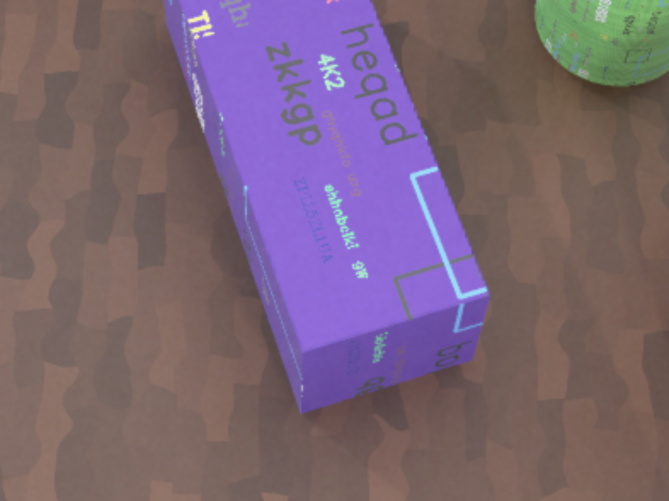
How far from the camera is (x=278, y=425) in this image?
69.7 centimetres

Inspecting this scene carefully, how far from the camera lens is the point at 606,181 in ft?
2.453

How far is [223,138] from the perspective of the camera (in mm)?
685

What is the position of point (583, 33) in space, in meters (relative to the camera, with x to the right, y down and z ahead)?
(0.107, -0.094, 0.734)

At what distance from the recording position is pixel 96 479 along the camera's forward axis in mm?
686

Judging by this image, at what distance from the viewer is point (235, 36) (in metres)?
0.692

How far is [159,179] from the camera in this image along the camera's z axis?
2.435 ft

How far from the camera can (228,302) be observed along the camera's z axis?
2.359 ft

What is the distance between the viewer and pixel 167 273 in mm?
724

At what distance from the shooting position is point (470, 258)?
65.3 cm
